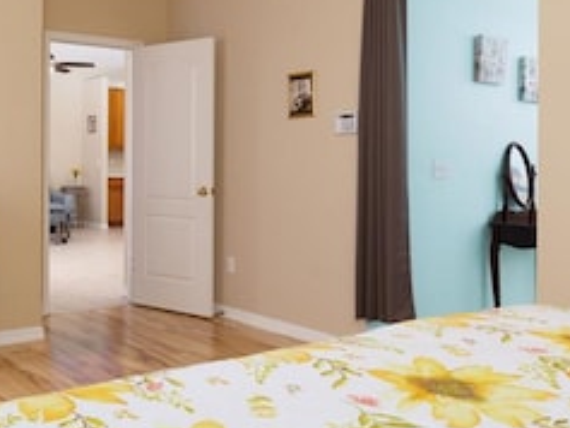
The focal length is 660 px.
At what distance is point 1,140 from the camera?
377 cm

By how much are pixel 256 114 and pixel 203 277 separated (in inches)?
49.4

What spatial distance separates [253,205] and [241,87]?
859 millimetres

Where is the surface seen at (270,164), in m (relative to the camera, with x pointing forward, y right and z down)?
(4.63, -0.13, -0.35)

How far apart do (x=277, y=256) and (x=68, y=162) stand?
6908 millimetres

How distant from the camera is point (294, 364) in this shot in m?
1.48

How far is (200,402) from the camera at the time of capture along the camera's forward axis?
1.21 meters

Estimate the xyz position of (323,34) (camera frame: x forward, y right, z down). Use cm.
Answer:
(425, 21, -113)

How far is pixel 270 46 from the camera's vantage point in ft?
15.0

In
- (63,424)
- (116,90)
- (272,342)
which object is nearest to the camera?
(63,424)

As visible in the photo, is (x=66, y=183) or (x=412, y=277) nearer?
(x=412, y=277)

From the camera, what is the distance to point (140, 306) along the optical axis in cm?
519

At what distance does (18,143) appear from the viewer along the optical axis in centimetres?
385

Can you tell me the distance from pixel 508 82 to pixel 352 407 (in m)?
4.04

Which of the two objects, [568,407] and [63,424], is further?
[568,407]

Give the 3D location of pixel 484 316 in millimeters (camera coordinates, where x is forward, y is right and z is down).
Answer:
(2089, 534, 283)

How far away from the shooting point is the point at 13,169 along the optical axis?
12.6ft

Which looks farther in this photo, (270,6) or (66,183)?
(66,183)

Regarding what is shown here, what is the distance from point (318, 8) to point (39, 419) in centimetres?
364

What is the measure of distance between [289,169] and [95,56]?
546 centimetres

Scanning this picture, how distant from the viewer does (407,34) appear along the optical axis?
4.15m

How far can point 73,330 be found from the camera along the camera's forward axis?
4.34 metres

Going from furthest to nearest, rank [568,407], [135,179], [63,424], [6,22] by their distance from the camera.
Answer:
[135,179], [6,22], [568,407], [63,424]
